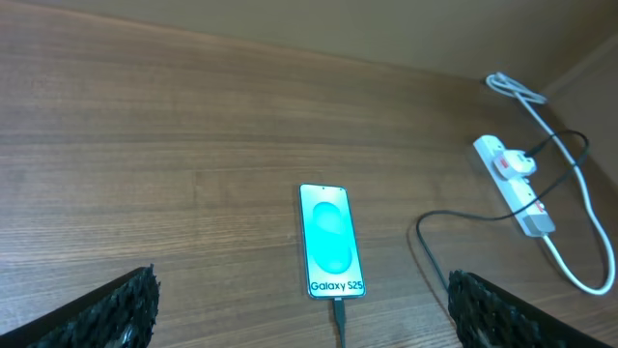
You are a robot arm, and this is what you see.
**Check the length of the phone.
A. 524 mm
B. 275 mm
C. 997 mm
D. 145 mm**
D

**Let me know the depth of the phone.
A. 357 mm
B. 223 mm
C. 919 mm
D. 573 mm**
A

